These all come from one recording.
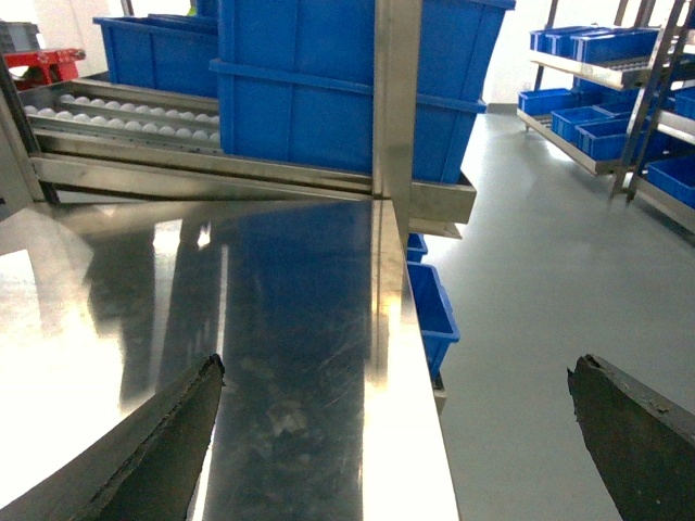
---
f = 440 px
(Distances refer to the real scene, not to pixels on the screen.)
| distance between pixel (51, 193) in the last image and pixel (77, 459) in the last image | 85.9 cm. |
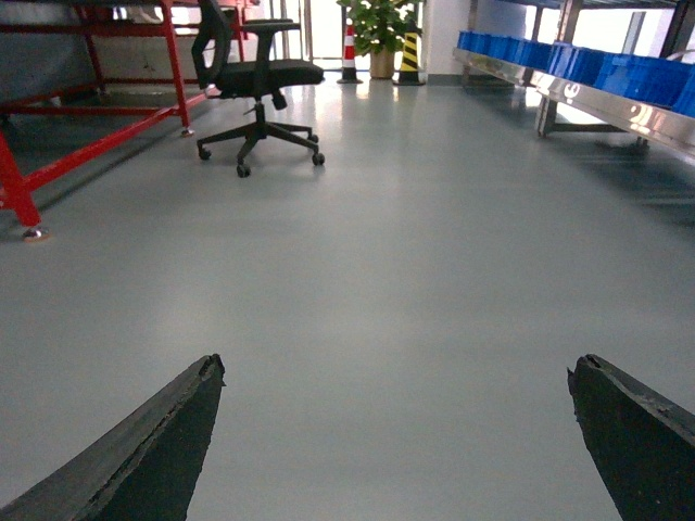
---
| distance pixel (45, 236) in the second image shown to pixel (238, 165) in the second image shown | 80.2 cm. |
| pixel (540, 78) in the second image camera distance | 229.2 cm. |
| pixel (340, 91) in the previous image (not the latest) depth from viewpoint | 74.6 cm. |
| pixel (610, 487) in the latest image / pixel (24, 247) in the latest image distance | 170.8 cm. |
